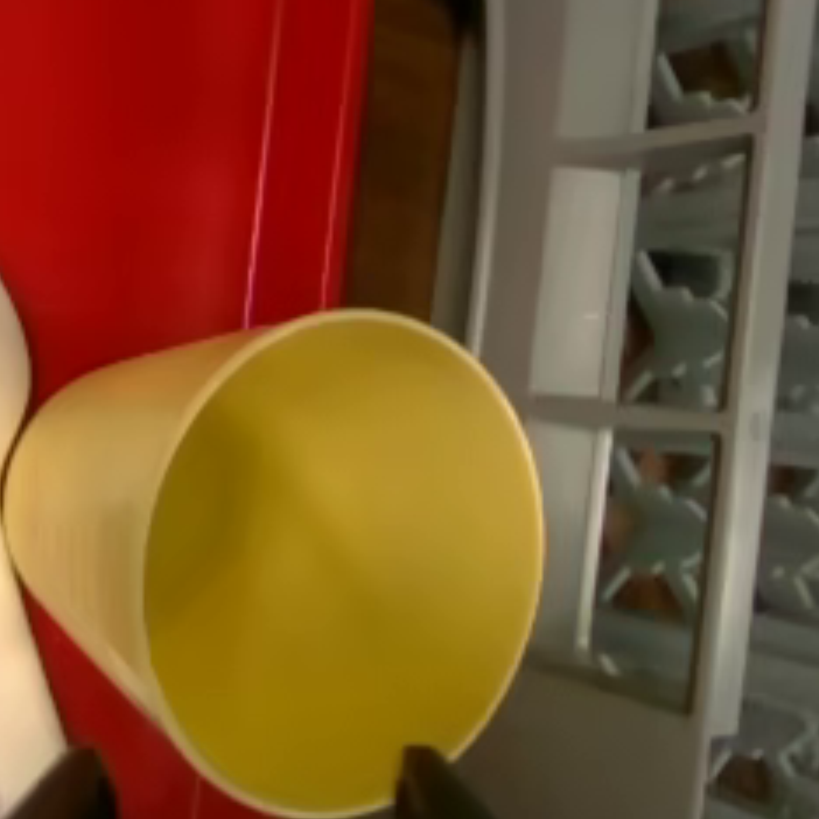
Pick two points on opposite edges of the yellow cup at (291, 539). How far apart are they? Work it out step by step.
True size ≈ 7.3 cm
Edge pixels: (131, 695), (474, 364)
Size in the image = √((474 − 131)² + (695 − 364)²) = 477 px
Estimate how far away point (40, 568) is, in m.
0.20
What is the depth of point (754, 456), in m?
0.19
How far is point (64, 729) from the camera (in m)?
0.23
